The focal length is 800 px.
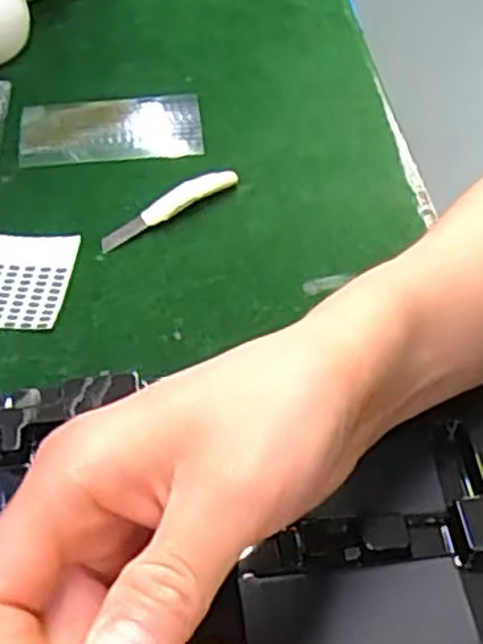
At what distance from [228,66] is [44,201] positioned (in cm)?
16.9

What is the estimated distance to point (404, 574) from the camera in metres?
0.276

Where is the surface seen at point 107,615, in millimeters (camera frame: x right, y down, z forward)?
(-30, 66, 172)

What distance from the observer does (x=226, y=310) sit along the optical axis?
40.3cm

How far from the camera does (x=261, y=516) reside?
19.1 centimetres

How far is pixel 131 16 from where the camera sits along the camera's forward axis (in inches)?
23.11

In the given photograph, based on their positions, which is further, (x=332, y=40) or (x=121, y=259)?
(x=332, y=40)

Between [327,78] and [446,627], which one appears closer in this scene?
[446,627]

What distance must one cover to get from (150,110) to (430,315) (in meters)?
0.304

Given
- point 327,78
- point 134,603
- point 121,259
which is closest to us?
point 134,603

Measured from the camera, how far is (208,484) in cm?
18.9

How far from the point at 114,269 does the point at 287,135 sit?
0.143 m

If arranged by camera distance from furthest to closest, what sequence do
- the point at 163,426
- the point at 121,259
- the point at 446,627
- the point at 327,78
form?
the point at 327,78
the point at 121,259
the point at 446,627
the point at 163,426

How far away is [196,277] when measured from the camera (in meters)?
0.418

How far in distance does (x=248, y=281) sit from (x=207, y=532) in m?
0.243

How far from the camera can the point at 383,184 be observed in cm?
47.0

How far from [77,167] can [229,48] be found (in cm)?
15.2

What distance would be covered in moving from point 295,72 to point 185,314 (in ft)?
0.711

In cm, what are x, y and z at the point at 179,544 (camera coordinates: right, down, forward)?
(-1.4, 5.2, 18.1)

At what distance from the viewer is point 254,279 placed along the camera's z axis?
0.417 meters

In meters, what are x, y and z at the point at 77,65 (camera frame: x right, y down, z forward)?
(-0.107, -0.164, 0.542)

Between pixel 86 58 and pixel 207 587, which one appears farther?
pixel 86 58

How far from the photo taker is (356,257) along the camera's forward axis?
0.431 metres
